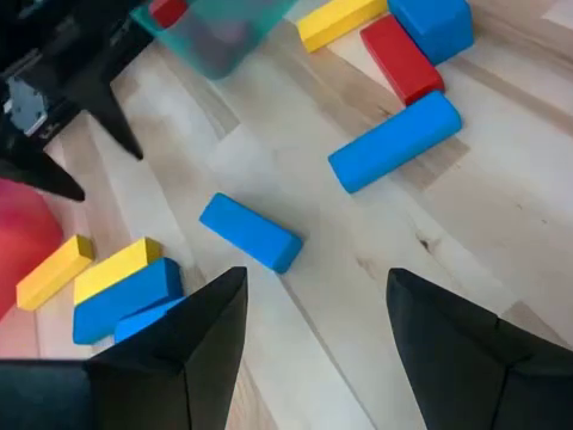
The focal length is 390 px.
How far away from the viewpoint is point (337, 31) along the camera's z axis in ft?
0.969

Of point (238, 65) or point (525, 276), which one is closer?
point (525, 276)

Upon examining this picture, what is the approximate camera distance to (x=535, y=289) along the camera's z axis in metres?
0.173

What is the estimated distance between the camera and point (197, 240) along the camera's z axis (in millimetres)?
281

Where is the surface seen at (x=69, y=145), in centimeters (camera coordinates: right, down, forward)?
(-24.4, -7.9, 43.2)

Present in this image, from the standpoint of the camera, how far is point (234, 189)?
0.285m

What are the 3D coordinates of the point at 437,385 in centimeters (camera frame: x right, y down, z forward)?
(3.1, 3.5, 7.9)

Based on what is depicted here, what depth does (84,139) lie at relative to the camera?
1.381 feet

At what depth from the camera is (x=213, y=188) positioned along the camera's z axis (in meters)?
0.296

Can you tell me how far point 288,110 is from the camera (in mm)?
293

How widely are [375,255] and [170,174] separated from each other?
0.194m

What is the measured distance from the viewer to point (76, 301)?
29.1cm

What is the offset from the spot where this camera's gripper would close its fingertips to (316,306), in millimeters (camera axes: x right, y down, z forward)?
(7, 31, 108)

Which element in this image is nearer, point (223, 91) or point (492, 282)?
point (492, 282)

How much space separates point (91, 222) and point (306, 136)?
0.710 feet

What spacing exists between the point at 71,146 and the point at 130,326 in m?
0.268

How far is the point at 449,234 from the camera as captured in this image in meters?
0.201

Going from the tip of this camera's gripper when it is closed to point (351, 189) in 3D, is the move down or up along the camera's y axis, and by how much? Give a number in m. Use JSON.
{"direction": "up", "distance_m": 0.035}

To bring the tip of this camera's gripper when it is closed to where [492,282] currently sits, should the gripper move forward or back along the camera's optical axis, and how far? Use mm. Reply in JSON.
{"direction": "forward", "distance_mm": 72}

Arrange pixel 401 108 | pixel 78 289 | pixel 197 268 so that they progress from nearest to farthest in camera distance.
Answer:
pixel 401 108 < pixel 197 268 < pixel 78 289

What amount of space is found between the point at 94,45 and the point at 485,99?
21.2 cm

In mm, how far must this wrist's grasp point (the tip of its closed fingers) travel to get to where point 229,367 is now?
37

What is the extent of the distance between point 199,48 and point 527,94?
0.238 m

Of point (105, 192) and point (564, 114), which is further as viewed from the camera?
point (105, 192)

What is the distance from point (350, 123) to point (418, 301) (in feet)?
0.636

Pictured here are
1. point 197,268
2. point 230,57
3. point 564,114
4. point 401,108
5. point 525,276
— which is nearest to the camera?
point 525,276

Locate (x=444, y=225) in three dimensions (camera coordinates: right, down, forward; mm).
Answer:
(83, 5, 204)
